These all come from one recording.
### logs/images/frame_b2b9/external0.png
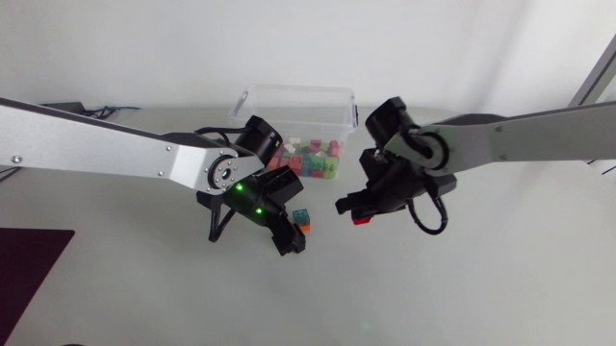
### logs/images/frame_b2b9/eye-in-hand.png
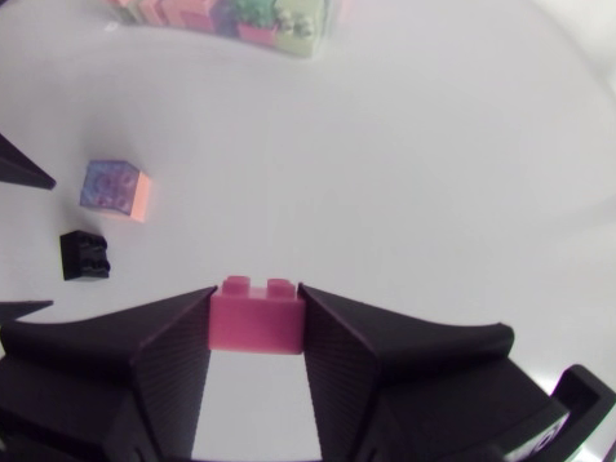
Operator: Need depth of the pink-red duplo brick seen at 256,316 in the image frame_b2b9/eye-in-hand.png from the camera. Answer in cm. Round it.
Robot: 9 cm
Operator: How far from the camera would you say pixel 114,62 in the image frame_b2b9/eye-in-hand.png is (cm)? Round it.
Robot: 20 cm
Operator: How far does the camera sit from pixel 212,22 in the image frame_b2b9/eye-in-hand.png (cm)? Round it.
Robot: 19 cm
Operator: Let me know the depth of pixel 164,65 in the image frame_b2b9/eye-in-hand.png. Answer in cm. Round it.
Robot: 20 cm
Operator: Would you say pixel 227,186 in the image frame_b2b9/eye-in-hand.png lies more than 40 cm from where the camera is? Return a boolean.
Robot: false
